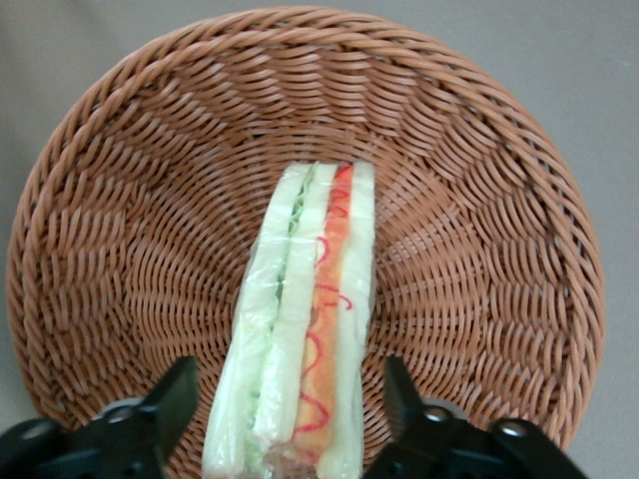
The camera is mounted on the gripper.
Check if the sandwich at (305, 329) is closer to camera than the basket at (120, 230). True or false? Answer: true
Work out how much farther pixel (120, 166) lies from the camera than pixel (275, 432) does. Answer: about 9.3 cm
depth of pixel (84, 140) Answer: about 18.4 cm
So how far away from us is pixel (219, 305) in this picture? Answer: about 23.3 cm
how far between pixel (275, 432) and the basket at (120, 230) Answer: about 16.8 cm
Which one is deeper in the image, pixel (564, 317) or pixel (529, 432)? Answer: pixel (564, 317)
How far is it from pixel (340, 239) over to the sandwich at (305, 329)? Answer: about 4.5 cm
